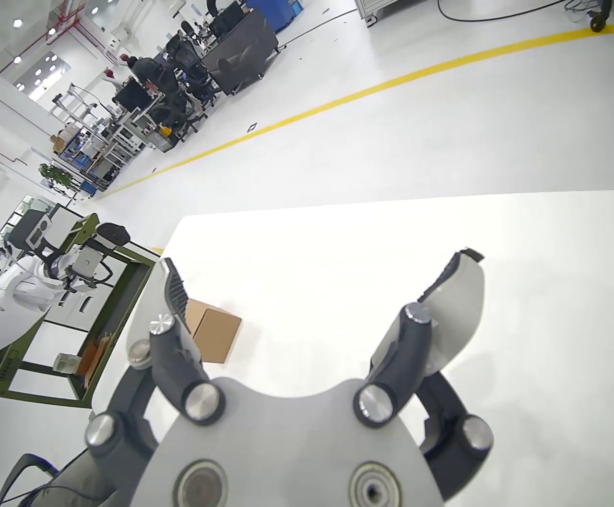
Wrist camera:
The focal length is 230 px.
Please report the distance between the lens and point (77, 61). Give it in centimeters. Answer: ~406 centimetres
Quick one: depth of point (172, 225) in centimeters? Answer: ~209 centimetres
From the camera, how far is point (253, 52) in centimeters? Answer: ~249 centimetres
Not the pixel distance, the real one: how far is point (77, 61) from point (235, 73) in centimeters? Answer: ~426 centimetres
